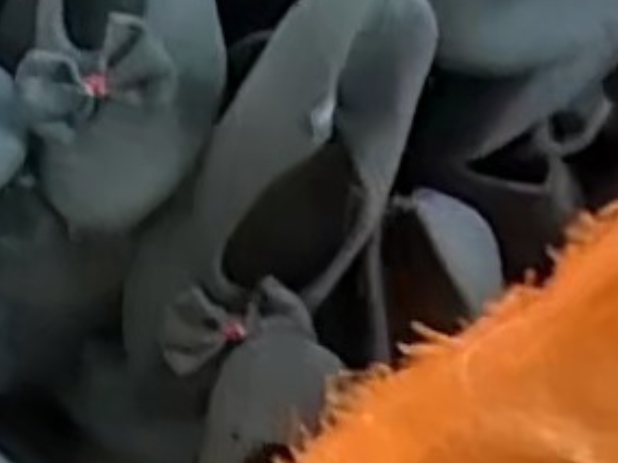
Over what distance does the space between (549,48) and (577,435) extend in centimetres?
18.0

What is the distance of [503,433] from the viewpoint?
0.588 metres

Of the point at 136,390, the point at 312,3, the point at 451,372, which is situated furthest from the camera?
the point at 136,390

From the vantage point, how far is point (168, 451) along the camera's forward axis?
2.490 ft

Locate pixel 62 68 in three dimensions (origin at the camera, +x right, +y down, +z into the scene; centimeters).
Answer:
(-11.8, -7.8, 67.2)

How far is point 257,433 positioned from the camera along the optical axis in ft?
2.176

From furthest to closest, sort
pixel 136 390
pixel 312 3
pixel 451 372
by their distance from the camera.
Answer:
pixel 136 390
pixel 312 3
pixel 451 372

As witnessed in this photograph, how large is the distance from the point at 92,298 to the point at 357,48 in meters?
0.191

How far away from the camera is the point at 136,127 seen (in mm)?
673

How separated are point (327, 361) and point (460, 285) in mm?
79

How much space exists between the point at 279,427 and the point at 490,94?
0.186m

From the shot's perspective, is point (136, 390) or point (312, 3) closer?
point (312, 3)

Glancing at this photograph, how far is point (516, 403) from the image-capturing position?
22.89 inches

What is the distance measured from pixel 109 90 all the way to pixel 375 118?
12.7 centimetres

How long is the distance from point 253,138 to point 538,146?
0.570 feet

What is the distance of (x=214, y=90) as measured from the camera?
2.351 feet

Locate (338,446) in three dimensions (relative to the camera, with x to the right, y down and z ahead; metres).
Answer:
(0.011, 0.081, 0.544)

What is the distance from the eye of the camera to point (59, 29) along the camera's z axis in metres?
0.702

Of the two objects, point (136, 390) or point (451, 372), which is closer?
point (451, 372)

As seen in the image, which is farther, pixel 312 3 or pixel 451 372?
pixel 312 3

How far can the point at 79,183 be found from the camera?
69.1 centimetres

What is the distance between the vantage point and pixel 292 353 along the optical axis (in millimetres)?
680

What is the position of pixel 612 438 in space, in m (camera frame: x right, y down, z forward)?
(0.120, 0.082, 0.590)
